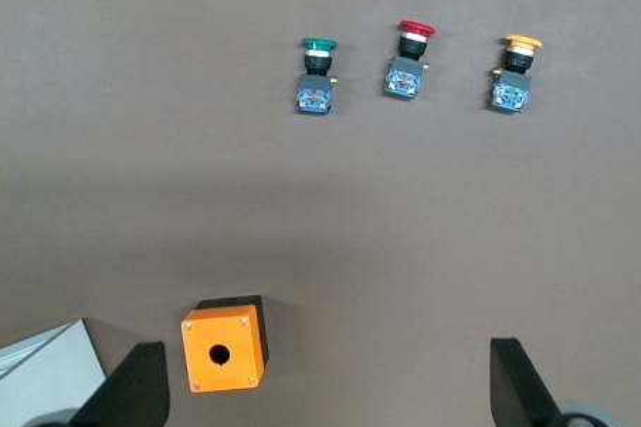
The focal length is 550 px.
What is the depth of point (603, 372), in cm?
62.4
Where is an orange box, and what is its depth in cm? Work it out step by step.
Pixel: (224, 335)
Endpoints: (185, 348), (265, 340)
Size in the image = √((265 − 185)² + (348 − 340)²) = 80 px
True size ≈ 8.3 cm
Depth = focal length × true size / size in the image = 550 × 8.3 / 80 = 57.1 cm
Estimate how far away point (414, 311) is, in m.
0.623
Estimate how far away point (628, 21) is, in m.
0.588
